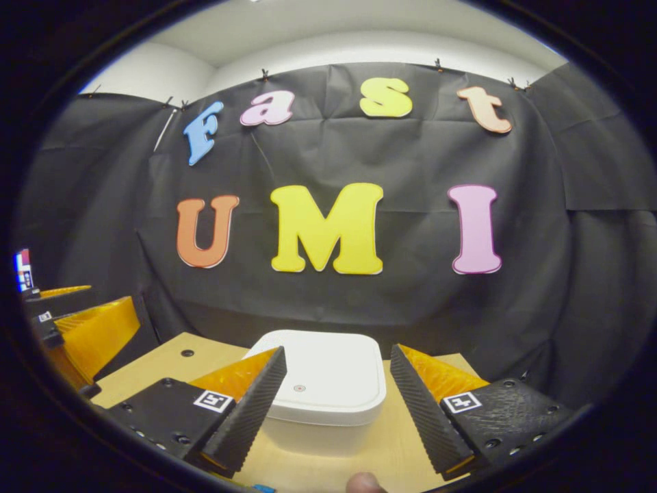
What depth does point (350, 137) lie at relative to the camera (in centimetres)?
64.5

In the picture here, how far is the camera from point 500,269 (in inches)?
20.38

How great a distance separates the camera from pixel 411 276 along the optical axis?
23.29 inches

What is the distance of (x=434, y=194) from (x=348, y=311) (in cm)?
47.9

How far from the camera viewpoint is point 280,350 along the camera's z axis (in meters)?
0.14

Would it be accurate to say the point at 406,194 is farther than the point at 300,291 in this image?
No

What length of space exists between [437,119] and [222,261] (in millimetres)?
951

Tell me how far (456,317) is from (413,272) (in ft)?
0.78

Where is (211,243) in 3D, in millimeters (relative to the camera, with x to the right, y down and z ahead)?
(-428, -16, 716)

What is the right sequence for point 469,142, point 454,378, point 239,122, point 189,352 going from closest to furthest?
point 454,378 → point 469,142 → point 189,352 → point 239,122

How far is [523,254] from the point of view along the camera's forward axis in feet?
1.61

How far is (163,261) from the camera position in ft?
2.45

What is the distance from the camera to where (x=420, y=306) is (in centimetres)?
58.6

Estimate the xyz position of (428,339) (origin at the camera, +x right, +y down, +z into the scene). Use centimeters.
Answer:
(32.6, 35.0, 60.4)

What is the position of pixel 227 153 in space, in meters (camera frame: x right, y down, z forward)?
(-0.402, -0.418, 0.718)

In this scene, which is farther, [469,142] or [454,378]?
[469,142]

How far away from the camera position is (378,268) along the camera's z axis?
617 mm

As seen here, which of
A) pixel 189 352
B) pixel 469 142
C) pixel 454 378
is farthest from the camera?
pixel 189 352

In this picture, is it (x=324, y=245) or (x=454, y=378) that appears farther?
(x=324, y=245)

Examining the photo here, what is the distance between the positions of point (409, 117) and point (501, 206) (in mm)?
459

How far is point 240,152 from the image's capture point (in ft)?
2.33

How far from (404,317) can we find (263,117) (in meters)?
0.96

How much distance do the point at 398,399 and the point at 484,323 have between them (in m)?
0.40
